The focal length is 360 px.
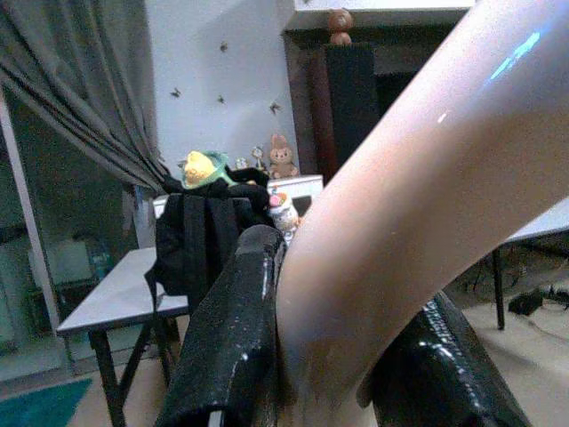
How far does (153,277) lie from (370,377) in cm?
78.7

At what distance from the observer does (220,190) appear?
79.8 cm

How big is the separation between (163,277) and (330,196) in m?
0.806

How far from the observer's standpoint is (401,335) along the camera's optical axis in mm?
61

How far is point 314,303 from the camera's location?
0.198 feet

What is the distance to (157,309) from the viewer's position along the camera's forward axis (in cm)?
75.7

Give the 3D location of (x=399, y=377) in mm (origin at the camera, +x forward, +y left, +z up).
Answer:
(58, -18, -27)

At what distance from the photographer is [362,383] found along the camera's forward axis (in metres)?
0.065

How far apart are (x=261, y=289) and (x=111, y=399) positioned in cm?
91.6

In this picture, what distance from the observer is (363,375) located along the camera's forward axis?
0.208ft

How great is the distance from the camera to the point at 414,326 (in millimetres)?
61

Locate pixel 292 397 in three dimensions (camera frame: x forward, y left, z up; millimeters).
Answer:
(64, -1, -34)

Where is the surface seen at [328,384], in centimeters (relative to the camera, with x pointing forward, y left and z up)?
(6.3, -0.7, -3.1)

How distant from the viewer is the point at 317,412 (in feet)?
0.215

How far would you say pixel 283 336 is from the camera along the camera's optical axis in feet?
0.210
